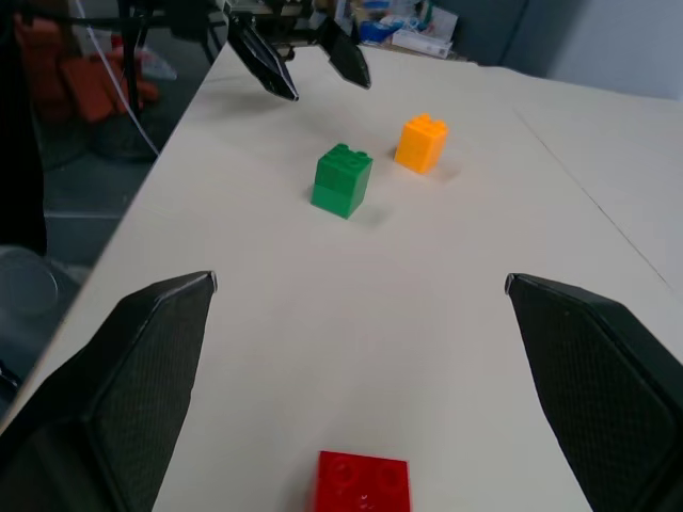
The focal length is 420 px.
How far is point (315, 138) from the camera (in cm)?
37.8
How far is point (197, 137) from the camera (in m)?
0.345
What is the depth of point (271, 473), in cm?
16.2
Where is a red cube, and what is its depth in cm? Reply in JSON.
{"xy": [363, 483], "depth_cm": 13.4}
